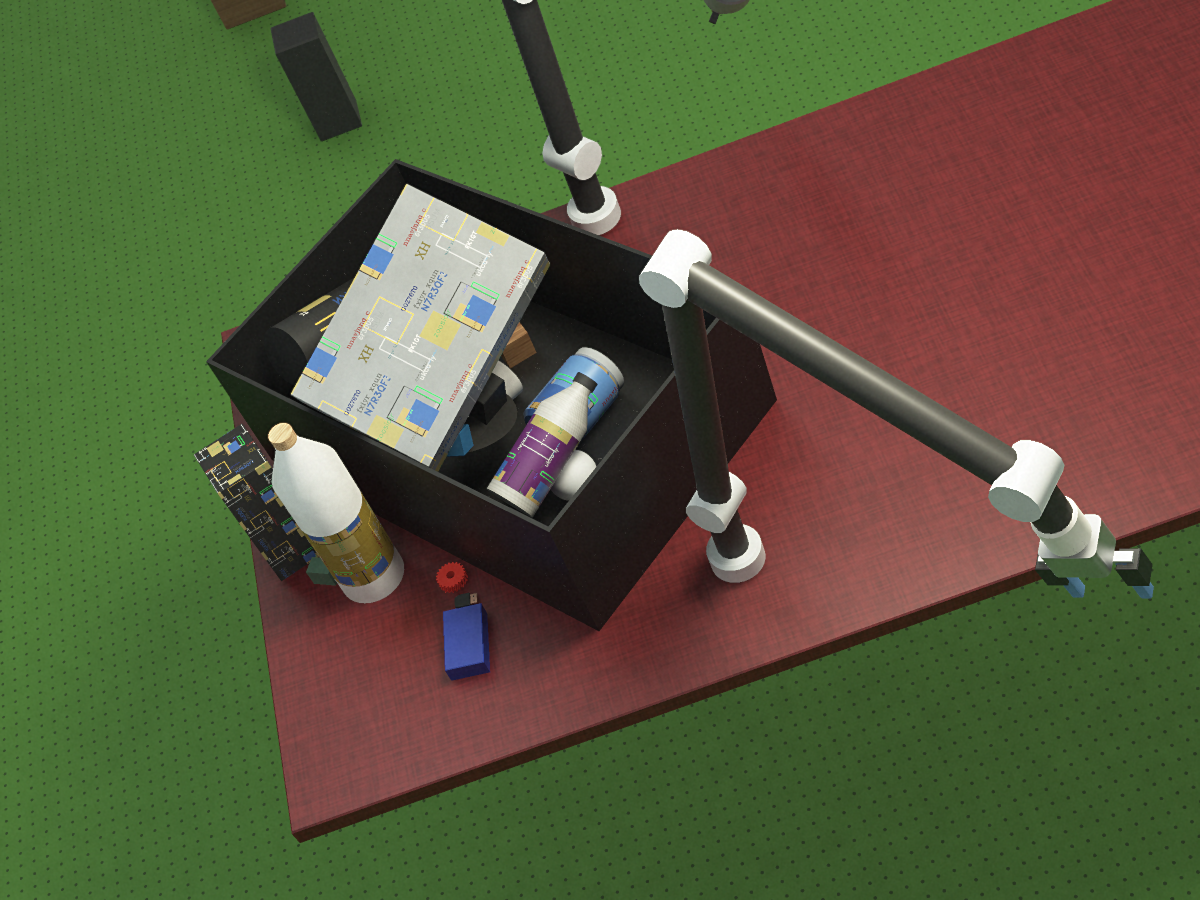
Question: Need depth of the bottle near (544, 447) from the camera. (Unit: metres)
Answer: 2.33

Question: Can you tell how far the box near (421, 327) is from the camera? (Unit: metres)
Answer: 2.31

Question: Please determine whether the spot at pixel (594, 752) is closer to the camera than the block near (466, 642).
Answer: No.

Question: How much is the distance from the block near (466, 642) to the box near (421, 327)? (Unit: metres)
Answer: 0.39

Question: What's the camera's distance to the plug near (465, 600)? (Unit: metres)
Answer: 2.38

Question: Give me the range from the camera to the spot at pixel (332, 565). (Unit: metres)
Answer: 2.36

